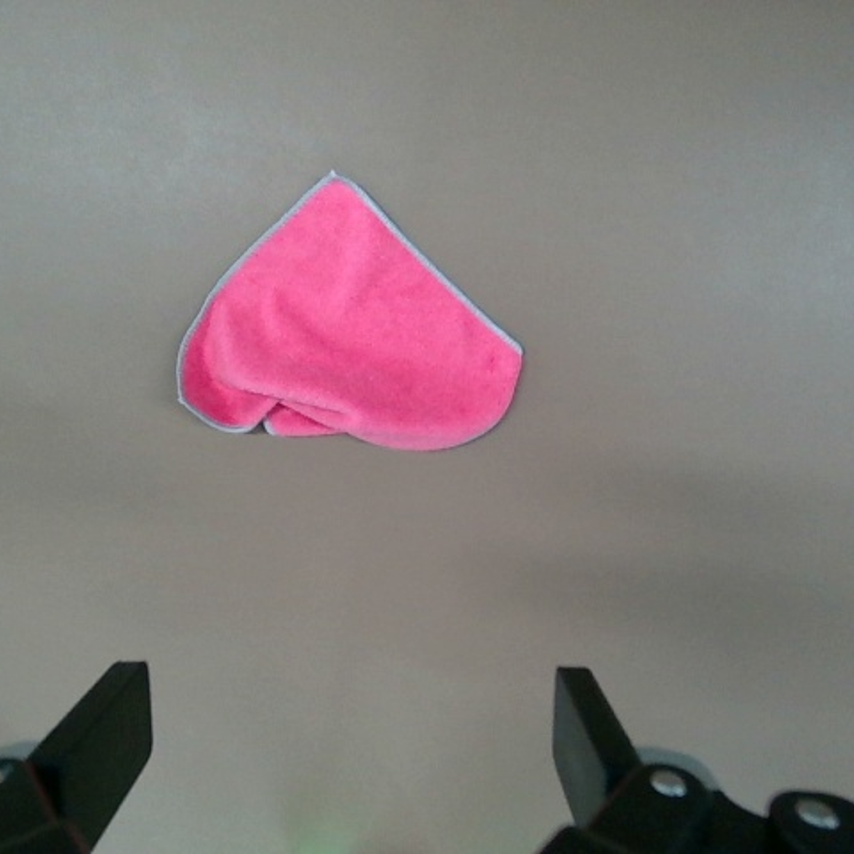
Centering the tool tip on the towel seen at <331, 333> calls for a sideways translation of 1.7 in to the left.
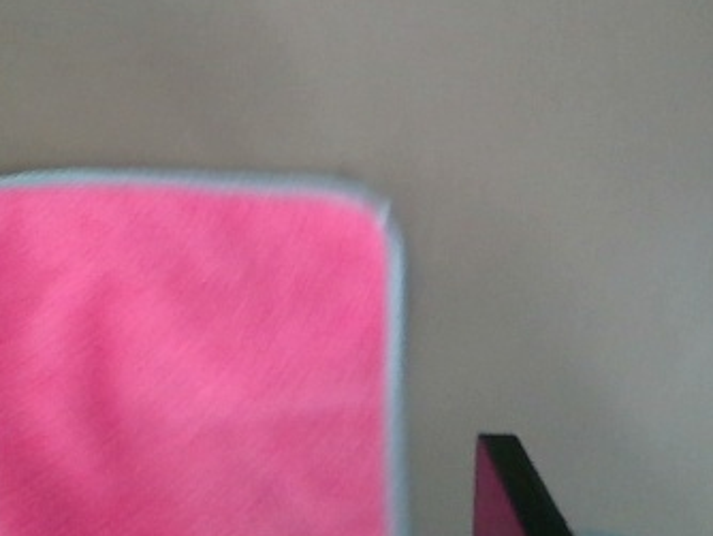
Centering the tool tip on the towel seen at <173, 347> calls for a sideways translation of 1.2 in to the left.
